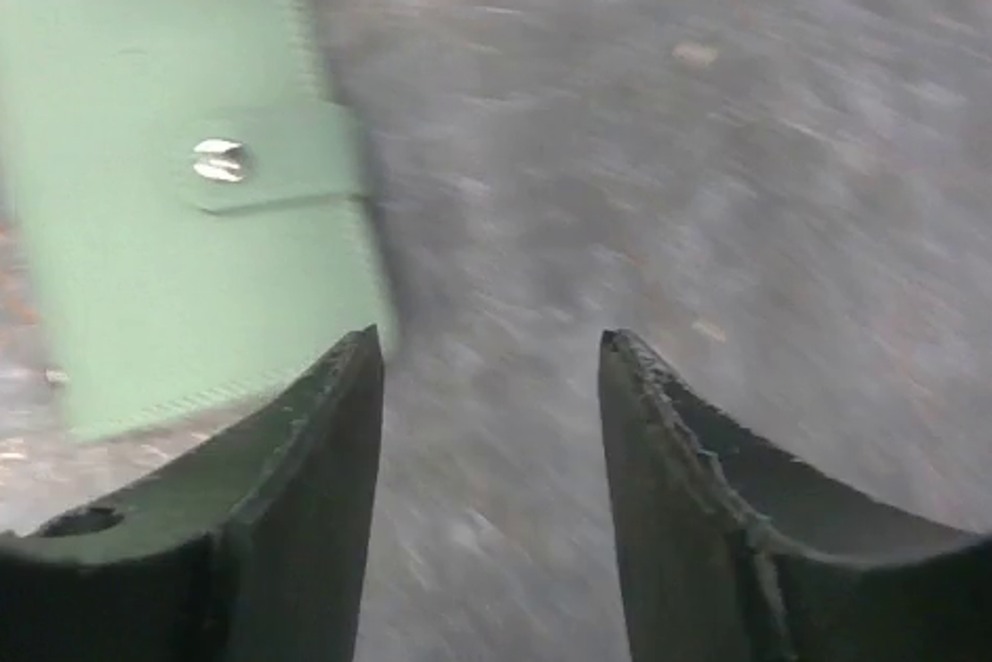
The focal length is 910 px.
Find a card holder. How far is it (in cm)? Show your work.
Pixel: (171, 127)
Edge pixels: (15, 222), (357, 132)
Size in pixels = √((357 - 15)² + (222 - 132)²) = 354 px
Real size ≈ 8.2 cm
Distance from the camera = focal length × real size / size in pixels = 910 × 8.2 / 354 = 21.1 cm
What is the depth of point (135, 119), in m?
0.203
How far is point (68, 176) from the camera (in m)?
0.205
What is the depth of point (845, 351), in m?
0.244
